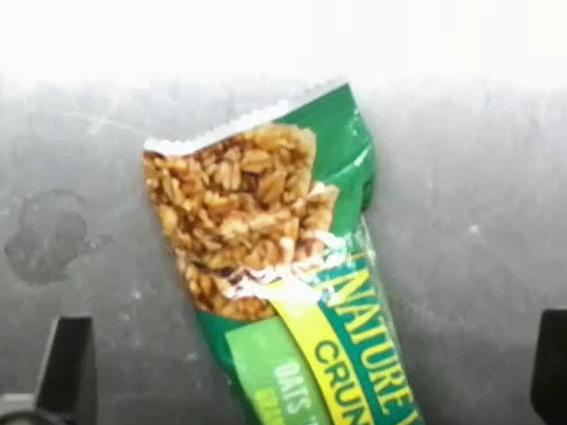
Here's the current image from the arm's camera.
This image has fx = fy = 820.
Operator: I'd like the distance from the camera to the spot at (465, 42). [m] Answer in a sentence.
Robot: The spot at (465, 42) has a depth from the camera of 0.201 m.
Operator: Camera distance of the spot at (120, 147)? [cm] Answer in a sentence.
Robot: The spot at (120, 147) appears at a camera distance of 19.5 cm.
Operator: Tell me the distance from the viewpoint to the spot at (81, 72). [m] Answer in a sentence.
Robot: From the viewpoint of this photo, the spot at (81, 72) is 0.194 m away.
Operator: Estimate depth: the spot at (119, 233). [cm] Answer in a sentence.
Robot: The spot at (119, 233) has a depth from the camera of 19.5 cm.
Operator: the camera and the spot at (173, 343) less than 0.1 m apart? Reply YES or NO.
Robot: NO
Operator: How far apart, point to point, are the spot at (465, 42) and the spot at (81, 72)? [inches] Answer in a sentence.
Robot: The spot at (465, 42) and the spot at (81, 72) sit about 3.6 in from each other.
